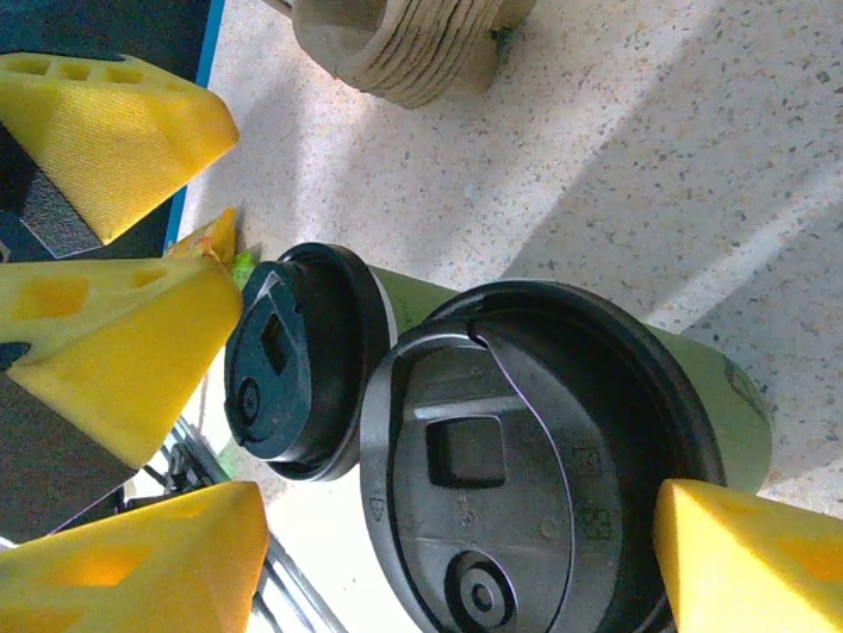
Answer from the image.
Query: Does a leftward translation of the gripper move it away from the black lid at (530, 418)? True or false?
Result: true
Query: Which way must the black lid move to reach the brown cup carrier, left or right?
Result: left
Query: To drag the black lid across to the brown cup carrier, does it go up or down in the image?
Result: up
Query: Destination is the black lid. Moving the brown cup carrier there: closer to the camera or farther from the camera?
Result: closer
